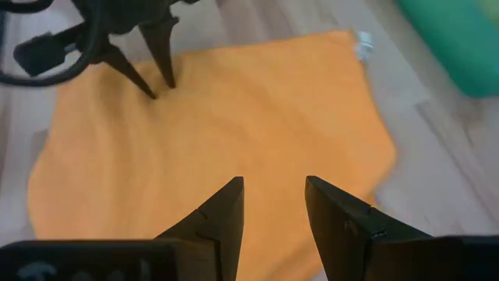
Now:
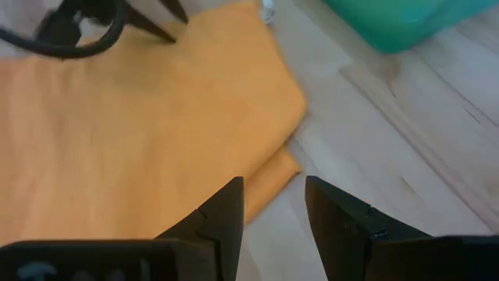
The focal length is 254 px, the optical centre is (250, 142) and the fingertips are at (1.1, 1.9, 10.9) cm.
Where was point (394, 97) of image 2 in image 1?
[471, 144]
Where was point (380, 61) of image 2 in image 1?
[462, 103]
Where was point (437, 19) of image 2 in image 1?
out of view
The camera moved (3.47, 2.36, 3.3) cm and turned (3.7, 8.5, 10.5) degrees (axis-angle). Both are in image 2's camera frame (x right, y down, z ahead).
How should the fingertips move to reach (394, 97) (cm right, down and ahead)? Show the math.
Match in image 1: (471, 144)
Lens distortion: small
Without the rotation = (471, 144) rotated by (-3.7, -8.5, -10.5) degrees = (410, 126)
Shift in y = 126 - 97 = 29 px
Pixels from centre = 126 - 142 = -16 px
Depth = (focal length · move down - pixels from centre · move ahead) / shift = (254 · 2.36 - (-16) · 3.3) / 29 = (599.44 - (-52.8)) / 29 = 652.24 / 29 = 22.5 cm
Right of the camera = (x - centre x) · depth / focal length = (394 - 250) · 22.5 / 254 = 12.8 cm
Down from the camera = (y - centre y) · depth / focal length = (97 - 142) · 22.5 / 254 = -4.0 cm
From the fingertips = (right, down, depth) - fingertips = (12.8, -4.0, 22.5) - (1.1, 1.9, 10.9) = (11.7, -5.9, 11.6) cm
Would closing now pinch that exact spot? no
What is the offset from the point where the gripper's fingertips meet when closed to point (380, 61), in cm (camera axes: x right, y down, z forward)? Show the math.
Match in image 1: (462, 103)
Lens distortion: small
Without the rotation = (462, 103) rotated by (-3.7, -8.5, -10.5) degrees = (395, 92)
Shift in y = 92 - 61 = 31 px
Pixels from centre = 92 - 142 = -50 px
Depth = (focal length · move down - pixels from centre · move ahead) / shift = (254 · 2.36 - (-50) · 3.3) / 31 = (599.44 - (-165)) / 31 = 764.44 / 31 = 24.7 cm
Right of the camera = (x - centre x) · depth / focal length = (380 - 250) · 24.7 / 254 = 12.6 cm
Down from the camera = (y - centre y) · depth / focal length = (61 - 142) · 24.7 / 254 = -7.9 cm
From the fingertips = (right, down, depth) - fingertips = (12.6, -7.9, 24.7) - (1.1, 1.9, 10.9) = (11.5, -9.8, 13.8) cm
Would closing now pinch that exact spot? no
